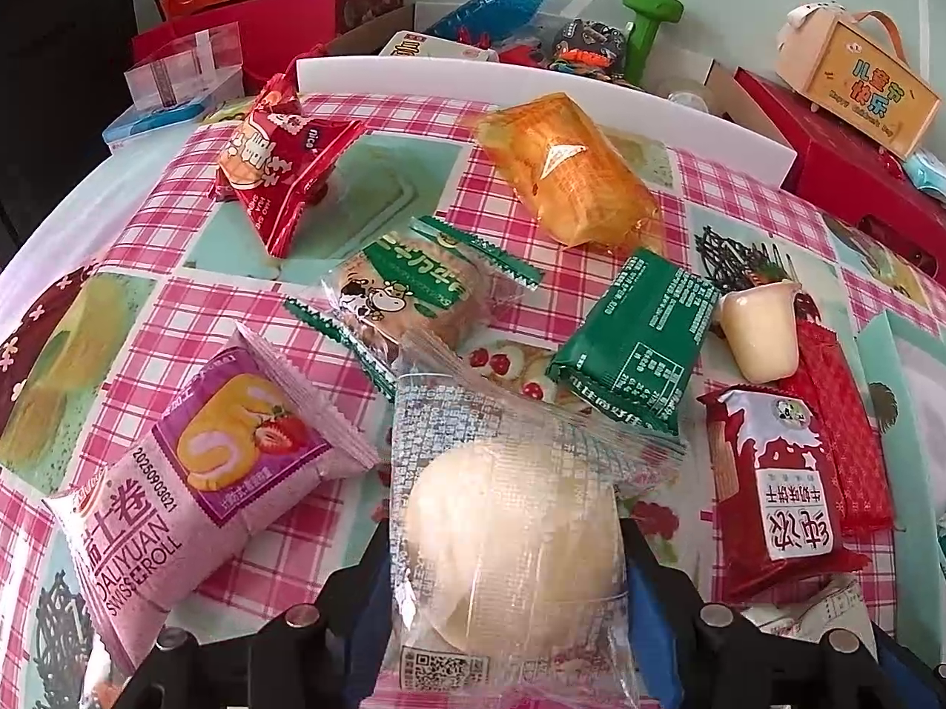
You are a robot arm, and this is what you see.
**Question:** how wide is the round pale bun @ (x=511, y=527), more than 2 cm?
1. No
2. Yes
**Answer:** 2

**Question:** Next, the distance between the round pale bun @ (x=511, y=527) and the red pack @ (x=771, y=464).
1. 0.9 cm
2. 4.5 cm
3. 2.1 cm
4. 9.9 cm
**Answer:** 4

**Question:** Which has the lower depth value, the green dumbbell @ (x=639, y=45) or the red pack @ (x=771, y=464)?
1. the green dumbbell
2. the red pack
**Answer:** 2

